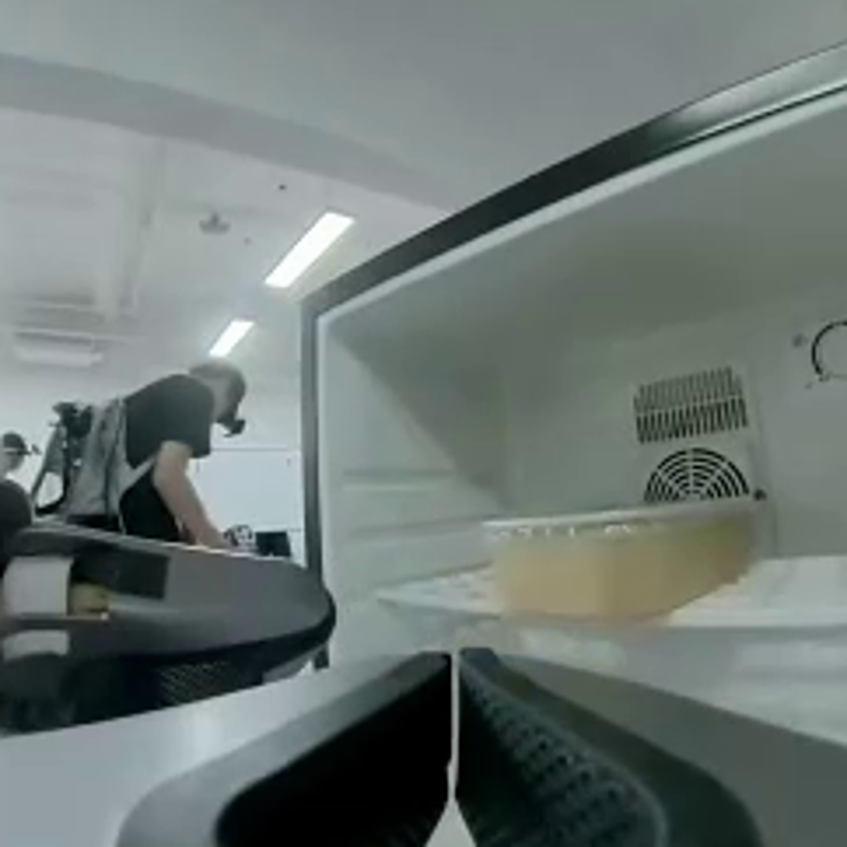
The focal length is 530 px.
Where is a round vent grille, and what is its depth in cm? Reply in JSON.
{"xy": [691, 474], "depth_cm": 38.0}
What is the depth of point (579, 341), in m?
0.405
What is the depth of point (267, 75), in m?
1.347
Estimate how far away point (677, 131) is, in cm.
20.4
